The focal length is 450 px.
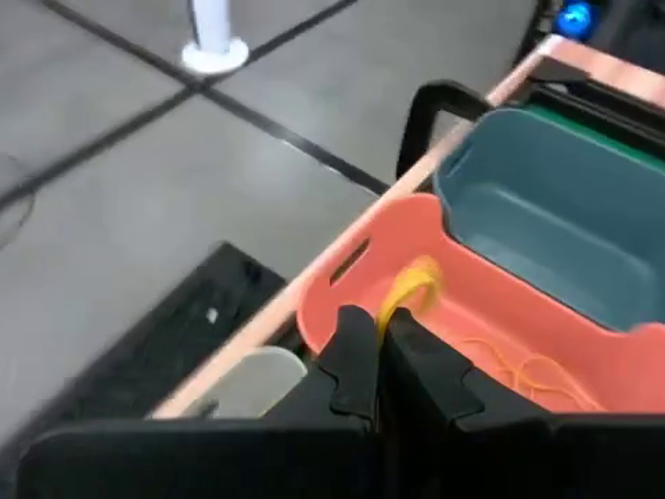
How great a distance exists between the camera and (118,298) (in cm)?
128.9

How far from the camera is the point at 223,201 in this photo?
1.519 meters

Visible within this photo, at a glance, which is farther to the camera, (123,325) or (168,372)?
(123,325)

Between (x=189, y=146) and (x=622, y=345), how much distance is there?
64.13 inches

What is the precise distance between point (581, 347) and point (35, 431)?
590 mm

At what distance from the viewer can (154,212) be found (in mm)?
1479

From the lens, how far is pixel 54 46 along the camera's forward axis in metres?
2.054

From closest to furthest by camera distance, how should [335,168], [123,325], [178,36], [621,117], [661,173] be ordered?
[661,173] < [621,117] < [123,325] < [335,168] < [178,36]

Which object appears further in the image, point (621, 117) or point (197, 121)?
point (197, 121)

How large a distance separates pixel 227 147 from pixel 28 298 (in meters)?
0.813

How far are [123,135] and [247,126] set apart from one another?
0.465m

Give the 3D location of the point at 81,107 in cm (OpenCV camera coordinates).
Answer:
(-101.0, -57.0, 179.4)

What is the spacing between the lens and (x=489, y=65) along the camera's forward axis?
6.792 feet

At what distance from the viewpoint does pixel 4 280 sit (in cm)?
130.3

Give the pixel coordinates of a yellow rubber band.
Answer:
[413, 289]

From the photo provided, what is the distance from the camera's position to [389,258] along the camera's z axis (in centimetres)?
33.6

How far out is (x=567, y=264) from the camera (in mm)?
381

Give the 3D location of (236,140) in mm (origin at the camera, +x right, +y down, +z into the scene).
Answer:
(-364, -411, 1700)
